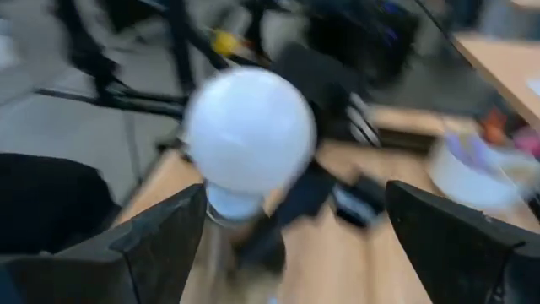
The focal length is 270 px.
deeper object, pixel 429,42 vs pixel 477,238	Pixel 429,42
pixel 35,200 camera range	59.0 centimetres
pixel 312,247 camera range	43.6 centimetres
